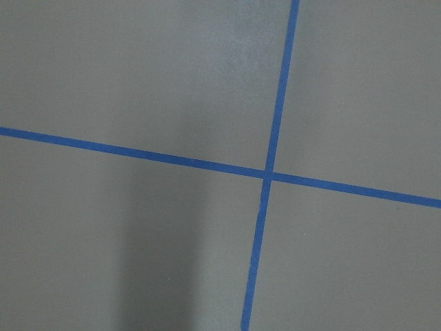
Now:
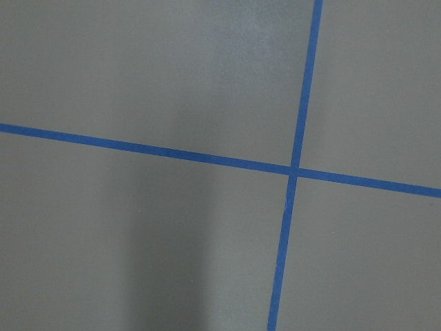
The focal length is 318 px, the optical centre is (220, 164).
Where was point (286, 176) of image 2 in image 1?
[261, 180]
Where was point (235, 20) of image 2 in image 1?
[214, 32]
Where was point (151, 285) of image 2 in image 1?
[130, 283]
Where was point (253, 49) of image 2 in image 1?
[231, 60]
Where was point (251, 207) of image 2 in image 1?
[227, 208]
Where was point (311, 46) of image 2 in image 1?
[285, 58]
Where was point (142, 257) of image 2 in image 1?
[122, 256]
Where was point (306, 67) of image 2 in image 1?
[280, 77]
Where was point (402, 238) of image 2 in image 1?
[369, 240]
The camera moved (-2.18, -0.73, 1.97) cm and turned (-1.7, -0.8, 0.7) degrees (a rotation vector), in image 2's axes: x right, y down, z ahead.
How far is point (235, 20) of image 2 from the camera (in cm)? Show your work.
Same point in image 1: (214, 32)
Lens distortion: small
Without the rotation = (214, 32) rotated by (1.7, 0.8, -0.7) degrees = (217, 21)
Disparity in x = 217 - 235 = -18 px
Pixels from centre = 217 - 220 = -3 px
Depth = (focal length × move right - pixels from centre × move ahead) / disparity = (318 × (-2.18) - (-3) × 1.97) / (-18) = (-693.24 - (-5.91)) / (-18) = -687.33 / (-18) = 38.2 cm
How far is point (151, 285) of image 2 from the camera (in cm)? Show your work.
Same point in image 1: (130, 283)
Lens distortion: small
Without the rotation = (130, 283) rotated by (1.7, 0.8, -0.7) degrees = (137, 273)
Disparity in x = 137 - 151 = -14 px
Pixels from centre = 137 - 220 = -83 px
Depth = (focal length × move right - pixels from centre × move ahead) / disparity = (318 × (-2.18) - (-83) × 1.97) / (-14) = (-693.24 - (-163.51)) / (-14) = -529.73 / (-14) = 37.8 cm
